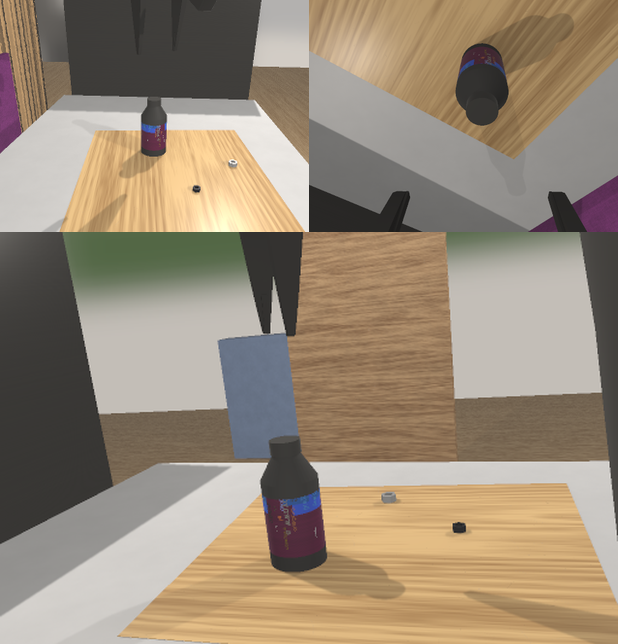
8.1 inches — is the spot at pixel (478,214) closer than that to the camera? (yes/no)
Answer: No
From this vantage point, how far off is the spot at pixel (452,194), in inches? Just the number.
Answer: 18.4
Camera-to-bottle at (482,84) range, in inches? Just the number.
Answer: 8.8
